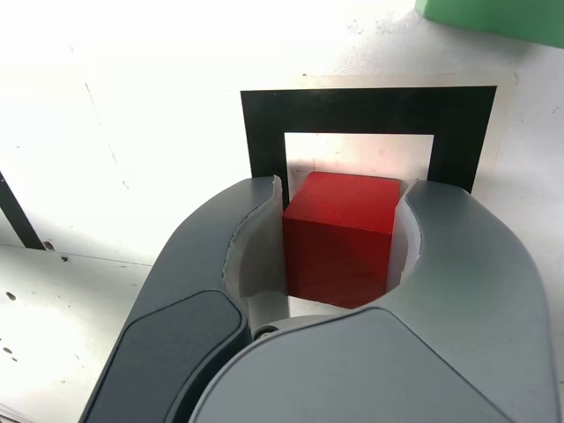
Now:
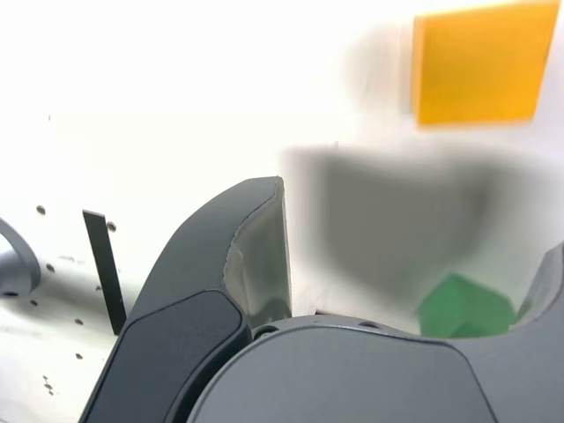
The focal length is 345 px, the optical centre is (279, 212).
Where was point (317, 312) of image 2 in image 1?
[244, 94]
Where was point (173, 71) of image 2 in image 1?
out of view
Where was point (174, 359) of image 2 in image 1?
on the gripper
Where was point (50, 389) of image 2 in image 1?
[12, 355]
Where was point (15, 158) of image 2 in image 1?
out of view
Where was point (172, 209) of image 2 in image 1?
out of view
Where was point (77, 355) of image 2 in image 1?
[9, 295]
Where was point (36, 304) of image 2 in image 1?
out of view
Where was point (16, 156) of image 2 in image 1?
out of view
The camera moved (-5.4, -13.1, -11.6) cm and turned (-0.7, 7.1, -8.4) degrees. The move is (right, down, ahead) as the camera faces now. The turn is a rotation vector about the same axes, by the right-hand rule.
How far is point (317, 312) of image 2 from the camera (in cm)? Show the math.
In image 1: (244, 94)
Lens distortion: small
Without the rotation = (244, 94) rotated by (0.7, -7.1, 8.4) degrees = (218, 80)
Shift in y = 80 - 312 = -232 px
Pixels from centre = 80 - 212 = -132 px
Depth = (focal length * move down - pixels from centre * move ahead) / shift = (345 * (-13.1) - (-132) * (-11.6)) / (-232) = (-4519.5 - 1531.2) / (-232) = -6050.7 / (-232) = 26.1 cm
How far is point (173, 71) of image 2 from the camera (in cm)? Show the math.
In image 1: out of view, so can't triangulate
Depth by eye: about 19.2 cm
